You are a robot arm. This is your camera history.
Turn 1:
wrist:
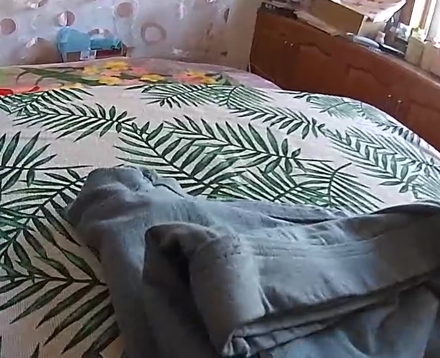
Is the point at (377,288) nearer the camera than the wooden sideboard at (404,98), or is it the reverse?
point at (377,288)
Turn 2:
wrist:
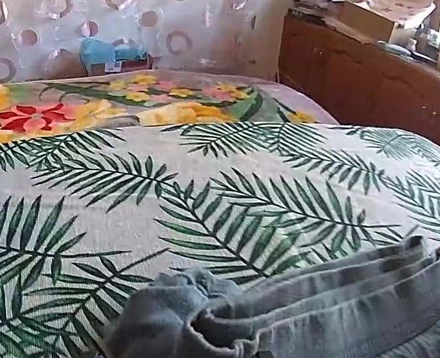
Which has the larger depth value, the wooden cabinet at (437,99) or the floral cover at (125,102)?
wooden cabinet
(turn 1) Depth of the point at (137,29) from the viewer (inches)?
74.4
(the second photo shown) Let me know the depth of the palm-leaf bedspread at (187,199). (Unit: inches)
9.9
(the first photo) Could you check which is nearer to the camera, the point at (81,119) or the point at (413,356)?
point at (413,356)
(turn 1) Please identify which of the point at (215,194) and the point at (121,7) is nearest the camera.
point at (215,194)
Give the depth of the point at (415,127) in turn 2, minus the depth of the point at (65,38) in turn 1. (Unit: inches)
-11.7
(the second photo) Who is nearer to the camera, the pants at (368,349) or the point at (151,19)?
pants at (368,349)
